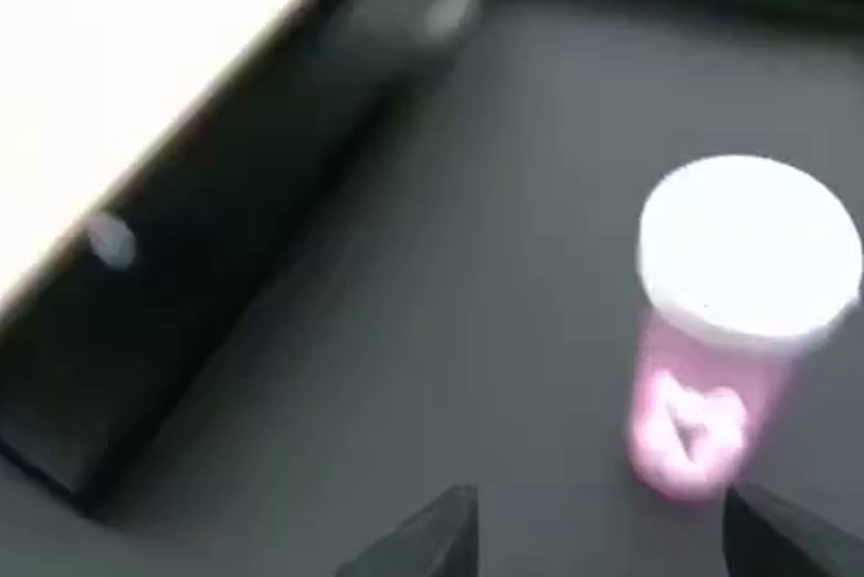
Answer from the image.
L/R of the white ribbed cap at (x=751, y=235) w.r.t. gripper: right
